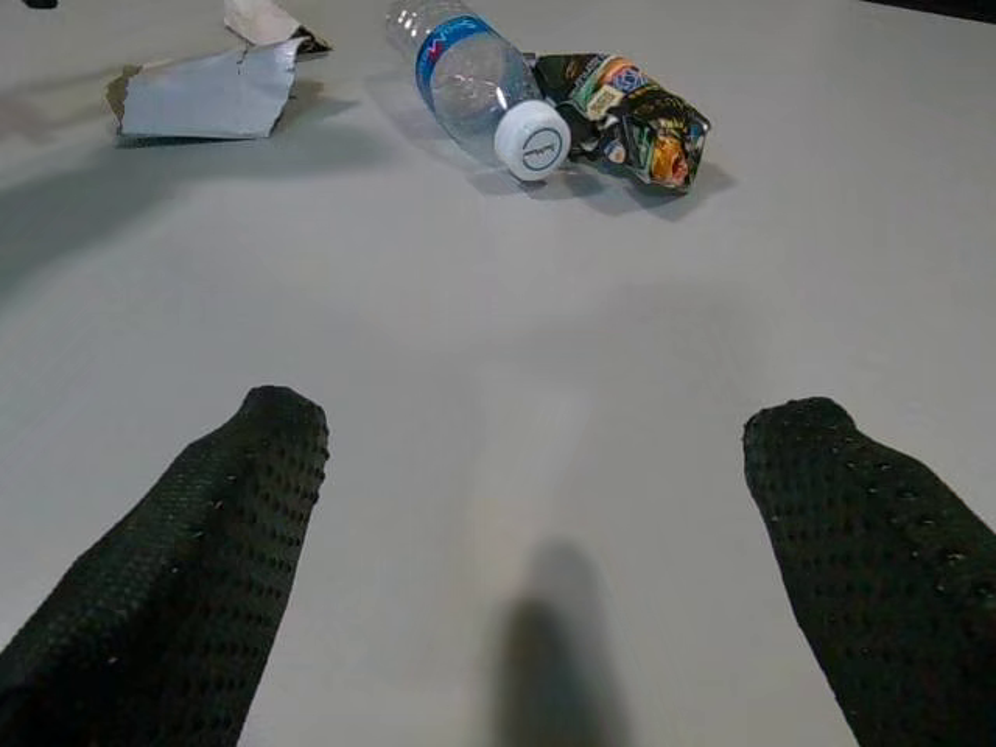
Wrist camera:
To fit around the paper at <229, 94>, the fingers should spread 4.2 cm.
Physically, the paper at <229, 94> is about 8.6 cm in length.
The estimated depth of the paper at <229, 94> from the camera is 31.5 cm.
The distance between the camera and the bottle comes out to 28.5 cm.
